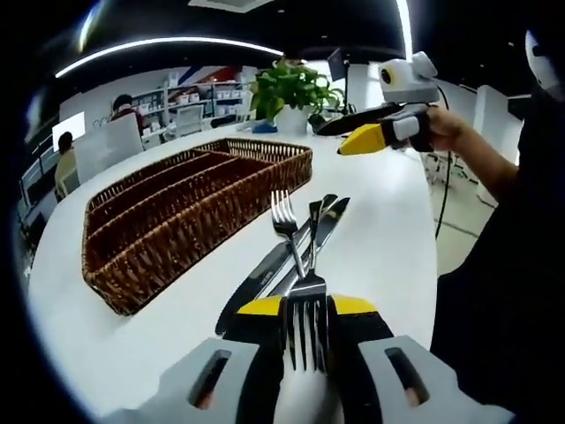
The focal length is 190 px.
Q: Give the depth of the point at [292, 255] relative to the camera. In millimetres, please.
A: Estimated at 166 millimetres.
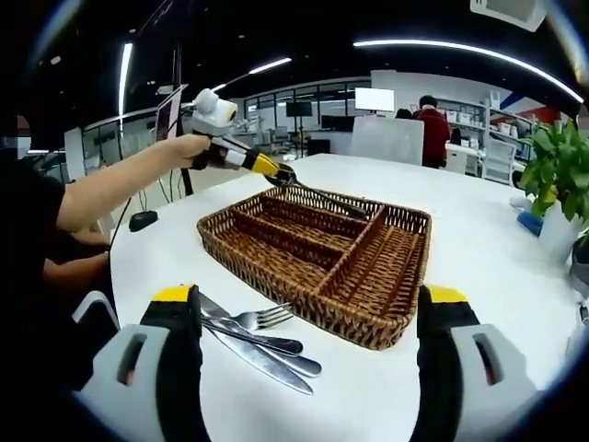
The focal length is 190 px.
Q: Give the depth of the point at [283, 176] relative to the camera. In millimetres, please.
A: Estimated at 349 millimetres.
